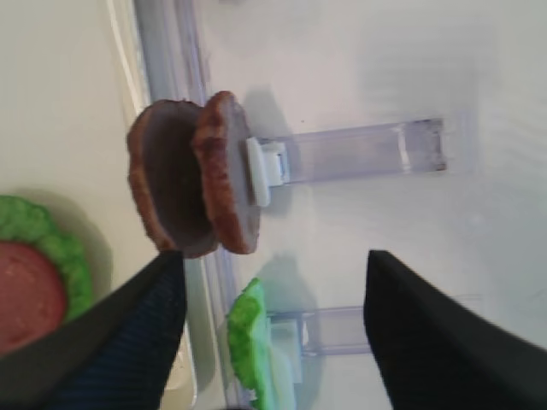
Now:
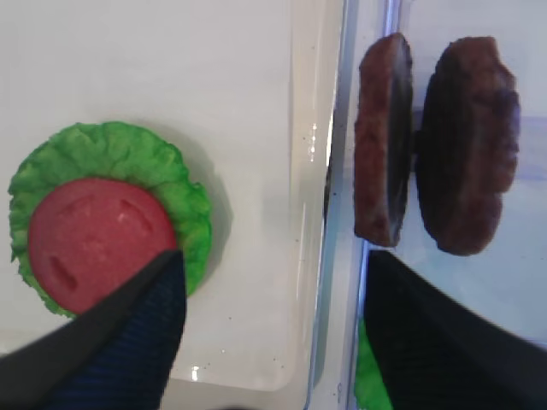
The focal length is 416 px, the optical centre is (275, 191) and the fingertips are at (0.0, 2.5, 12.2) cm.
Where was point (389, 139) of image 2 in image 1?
[151, 184]
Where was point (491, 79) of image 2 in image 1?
[204, 131]
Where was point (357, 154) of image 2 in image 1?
[134, 198]
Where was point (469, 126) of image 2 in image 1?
[199, 166]
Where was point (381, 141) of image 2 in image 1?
[142, 187]
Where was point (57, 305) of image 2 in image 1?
out of view
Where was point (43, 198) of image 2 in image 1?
out of view
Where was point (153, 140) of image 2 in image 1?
[24, 205]
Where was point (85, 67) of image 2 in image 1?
out of view
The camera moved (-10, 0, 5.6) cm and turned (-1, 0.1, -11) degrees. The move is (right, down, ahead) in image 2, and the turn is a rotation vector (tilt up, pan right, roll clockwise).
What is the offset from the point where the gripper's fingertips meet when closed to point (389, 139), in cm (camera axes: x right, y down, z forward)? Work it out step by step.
Same point in image 1: (151, 184)
Lens distortion: small
Corrected for the turn = (151, 184) rotated by (1, -0.1, 11) degrees = (154, 153)
Parallax in x = 154 − 389 = -235 px
Pixels from centre = 154 − 275 = -121 px
Depth = (focal length × move right − pixels from centre × move ahead) / parallax = (416 × (-10) − (-121) × 5.6) / (-235) = (-4160 − (-677.6)) / (-235) = -3482.4 / (-235) = 14.8 cm
Right of the camera = (x − centre x) × depth / focal length = (389 − 275) × 14.8 / 416 = 4.1 cm
Down from the camera = (y − centre y) × depth / focal length = (139 − 191) × 14.8 / 416 = -1.9 cm
From the fingertips = (right, down, depth) − fingertips = (4.1, -1.9, 14.8) − (0.0, 2.5, 12.2) = (4.1, -4.4, 2.6) cm
Between the fingers? no
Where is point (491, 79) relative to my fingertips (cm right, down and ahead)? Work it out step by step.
Same point in image 1: (204, 131)
Lens distortion: small
Corrected for the turn = (204, 131) rotated by (1, -0.1, 11) degrees = (217, 111)
Parallax in x = 217 − 491 = -274 px
Pixels from centre = 217 − 275 = -58 px
Depth = (focal length × move right − pixels from centre × move ahead) / parallax = (416 × (-10) − (-58) × 5.6) / (-274) = (-4160 − (-324.8)) / (-274) = -3835.2 / (-274) = 14.0 cm
Right of the camera = (x − centre x) × depth / focal length = (491 − 275) × 14.0 / 416 = 7.3 cm
Down from the camera = (y − centre y) × depth / focal length = (79 − 191) × 14.0 / 416 = -3.8 cm
From the fingertips = (right, down, depth) − fingertips = (7.3, -3.8, 14.0) − (0.0, 2.5, 12.2) = (7.3, -6.3, 1.8) cm
Between the fingers? no
